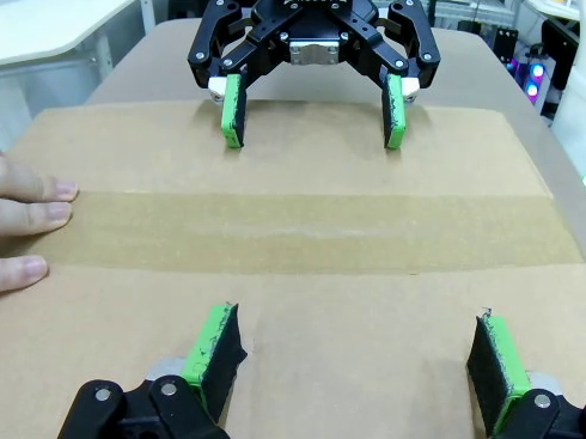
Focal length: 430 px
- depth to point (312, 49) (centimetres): 25.9
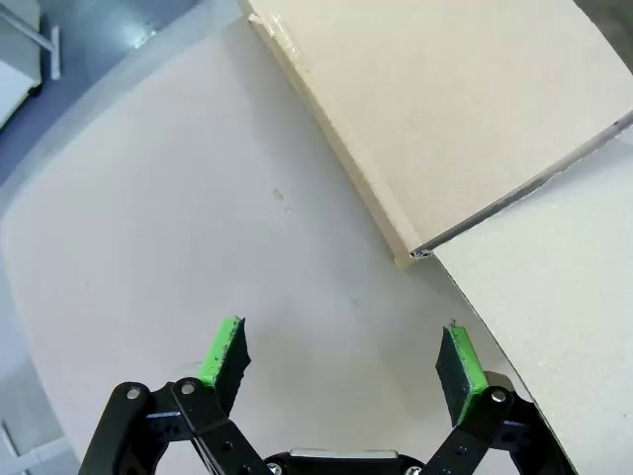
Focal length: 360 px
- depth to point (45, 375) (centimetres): 27.7
